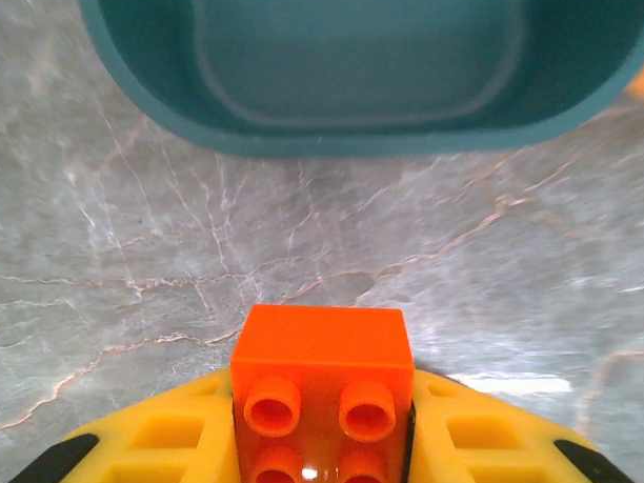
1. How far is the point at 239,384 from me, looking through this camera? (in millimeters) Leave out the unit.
72
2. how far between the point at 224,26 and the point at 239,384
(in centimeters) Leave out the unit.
15.2
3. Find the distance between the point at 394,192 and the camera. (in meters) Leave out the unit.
0.185
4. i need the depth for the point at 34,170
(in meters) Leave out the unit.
0.181
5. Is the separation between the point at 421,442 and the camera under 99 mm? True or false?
True
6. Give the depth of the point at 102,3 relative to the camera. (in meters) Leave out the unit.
0.110
